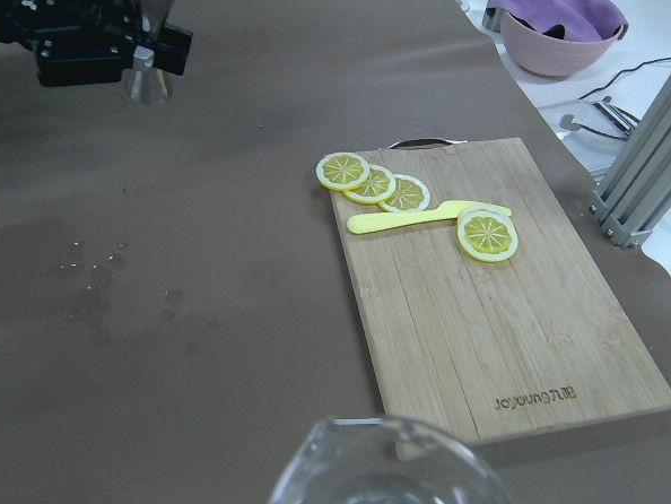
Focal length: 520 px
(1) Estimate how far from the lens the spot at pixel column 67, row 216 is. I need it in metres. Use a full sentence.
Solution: From the lens, the spot at pixel column 67, row 216 is about 0.528m away.
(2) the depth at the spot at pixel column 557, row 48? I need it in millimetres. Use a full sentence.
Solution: The spot at pixel column 557, row 48 is at a depth of 812mm.
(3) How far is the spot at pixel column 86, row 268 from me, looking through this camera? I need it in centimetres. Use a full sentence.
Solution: The distance between the lens and the spot at pixel column 86, row 268 is 49.2cm.
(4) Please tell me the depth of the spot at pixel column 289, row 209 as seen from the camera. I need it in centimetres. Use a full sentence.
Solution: The camera sees the spot at pixel column 289, row 209 at a depth of 55.2cm.
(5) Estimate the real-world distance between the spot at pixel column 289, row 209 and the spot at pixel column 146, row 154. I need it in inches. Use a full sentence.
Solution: The spot at pixel column 289, row 209 and the spot at pixel column 146, row 154 are 7.2in apart.
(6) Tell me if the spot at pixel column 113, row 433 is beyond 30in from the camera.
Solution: No
